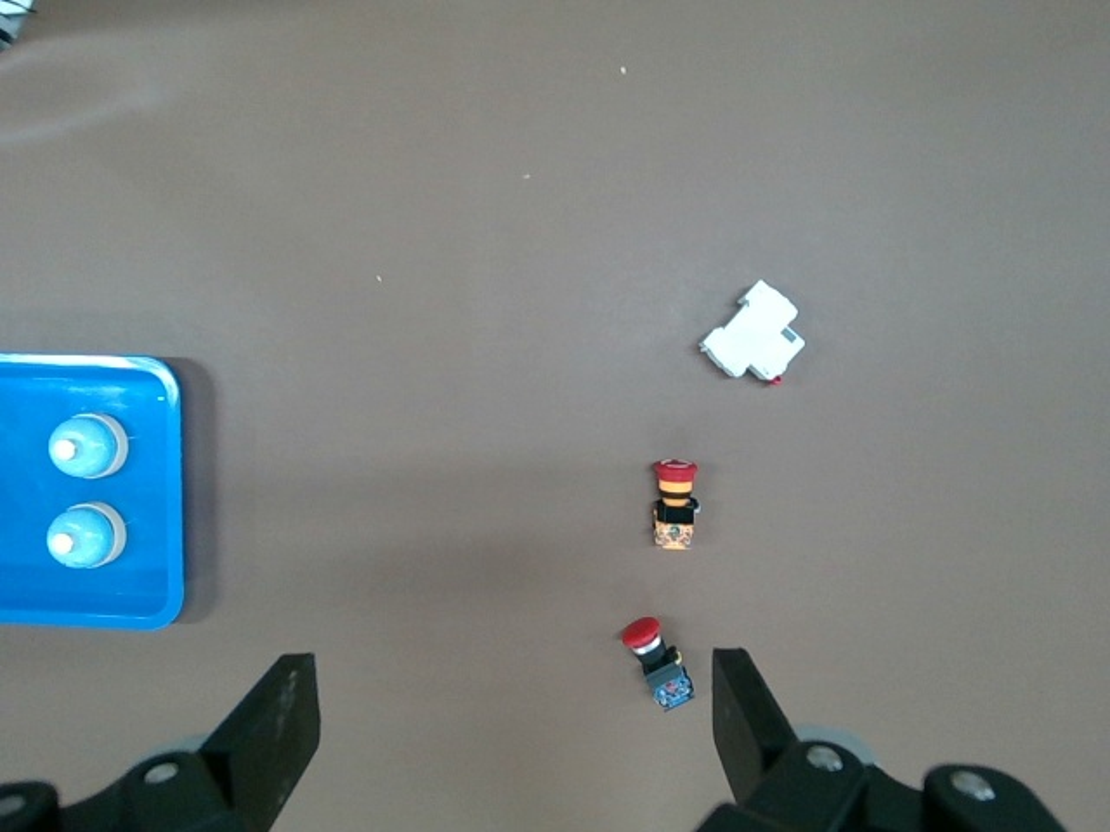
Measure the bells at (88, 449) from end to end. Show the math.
Physical size: about 6.3 cm
Opposite edges: (88, 413), (88, 479)
Size in the image = 479 - 413 = 66 px
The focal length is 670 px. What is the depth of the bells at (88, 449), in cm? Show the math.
Distance from the camera = focal length * physical size / size in the image = 670 * 6.3 / 66 = 64.0 cm
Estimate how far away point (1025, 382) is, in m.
0.598
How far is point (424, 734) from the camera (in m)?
0.662
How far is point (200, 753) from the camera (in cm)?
11.5
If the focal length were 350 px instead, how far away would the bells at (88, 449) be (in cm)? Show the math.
Distance from the camera = focal length * physical size / size in the image = 350 * 6.3 / 66 = 33.4 cm
